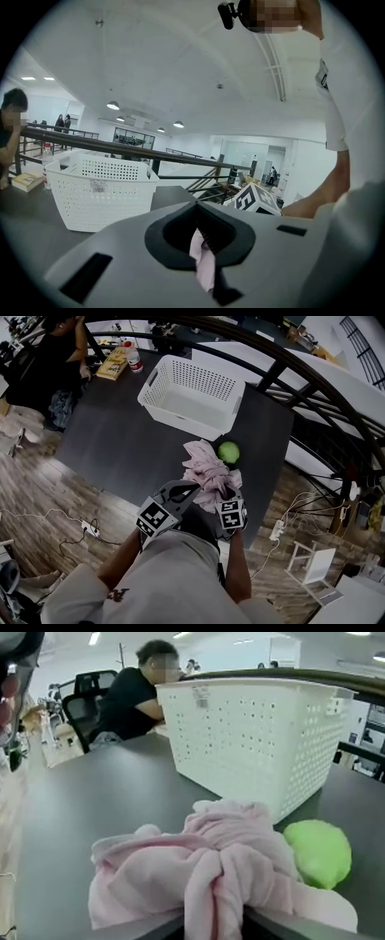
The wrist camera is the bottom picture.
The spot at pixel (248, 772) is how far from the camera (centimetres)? 27.7 cm
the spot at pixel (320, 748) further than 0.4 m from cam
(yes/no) No
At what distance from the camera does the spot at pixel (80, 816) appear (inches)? 15.0 in
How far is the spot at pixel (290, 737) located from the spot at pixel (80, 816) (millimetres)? 417 mm
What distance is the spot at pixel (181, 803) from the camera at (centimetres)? 37.1 cm
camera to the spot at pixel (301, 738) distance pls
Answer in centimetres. 20.7 cm
